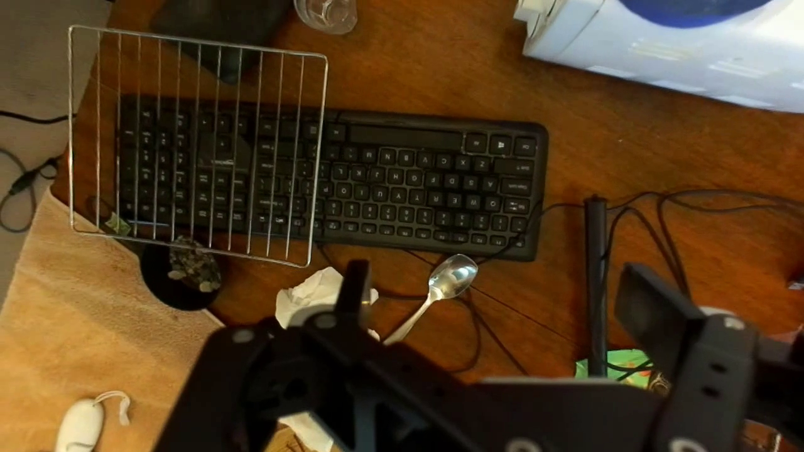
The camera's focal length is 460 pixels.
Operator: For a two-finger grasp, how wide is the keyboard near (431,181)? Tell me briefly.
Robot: The keyboard near (431,181) has a width of 13.7 cm.
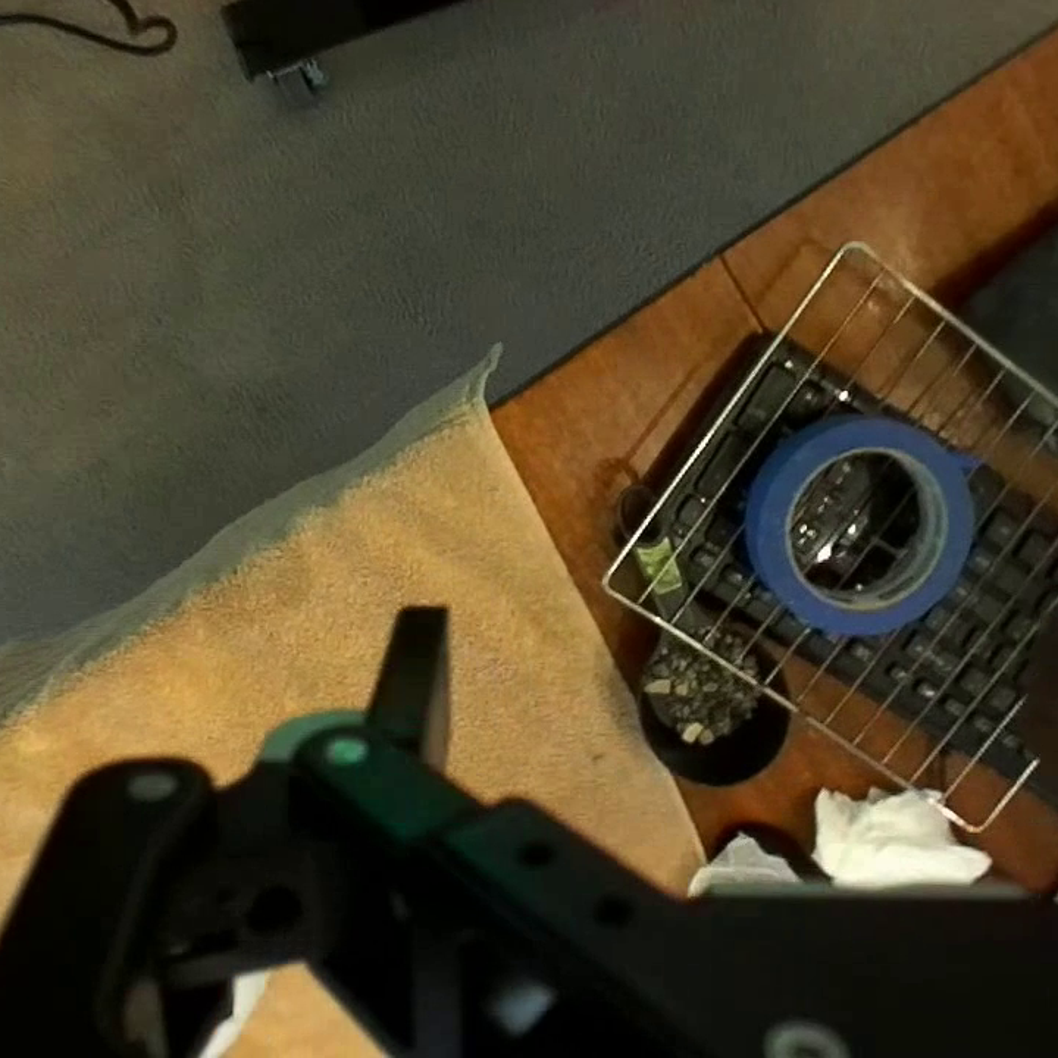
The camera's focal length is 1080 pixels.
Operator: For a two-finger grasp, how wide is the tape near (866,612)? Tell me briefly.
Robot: The tape near (866,612) has a width of 11.0 cm.
